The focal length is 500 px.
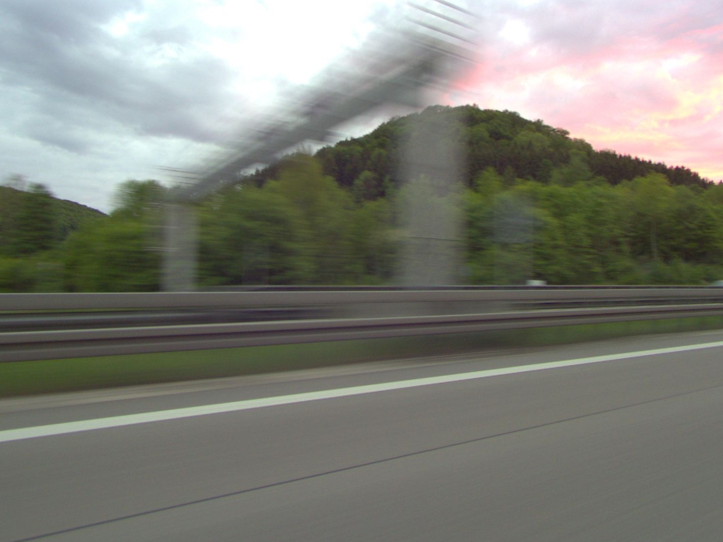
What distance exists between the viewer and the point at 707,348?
1077cm

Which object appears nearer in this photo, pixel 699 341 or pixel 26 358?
pixel 26 358

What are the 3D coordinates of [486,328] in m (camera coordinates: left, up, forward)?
(-2.28, -1.02, 9.42)

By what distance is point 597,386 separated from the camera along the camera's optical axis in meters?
6.92

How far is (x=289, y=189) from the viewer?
70.8 meters

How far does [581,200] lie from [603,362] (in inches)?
2784

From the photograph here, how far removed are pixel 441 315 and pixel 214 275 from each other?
1410 inches

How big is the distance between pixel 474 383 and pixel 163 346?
13.4 ft

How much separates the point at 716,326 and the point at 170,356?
16124 millimetres

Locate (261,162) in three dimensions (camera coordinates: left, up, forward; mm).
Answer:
(3673, 3789, 17795)

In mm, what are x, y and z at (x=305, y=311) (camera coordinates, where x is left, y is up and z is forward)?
(1215, -831, 10613)

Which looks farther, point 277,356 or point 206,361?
point 277,356

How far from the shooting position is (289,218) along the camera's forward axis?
138 ft

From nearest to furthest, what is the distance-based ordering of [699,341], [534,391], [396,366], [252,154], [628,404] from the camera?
[628,404] → [534,391] → [396,366] → [699,341] → [252,154]

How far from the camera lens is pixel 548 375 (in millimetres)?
7500

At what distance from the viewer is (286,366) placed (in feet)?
25.3

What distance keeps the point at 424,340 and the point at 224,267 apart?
117ft

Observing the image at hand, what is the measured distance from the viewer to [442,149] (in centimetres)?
1085

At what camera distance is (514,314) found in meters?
9.84

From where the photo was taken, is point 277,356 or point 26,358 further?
point 277,356

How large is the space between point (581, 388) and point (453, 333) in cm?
369

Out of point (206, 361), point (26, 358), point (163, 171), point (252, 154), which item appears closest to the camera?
point (26, 358)

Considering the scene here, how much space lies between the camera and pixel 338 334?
298 inches
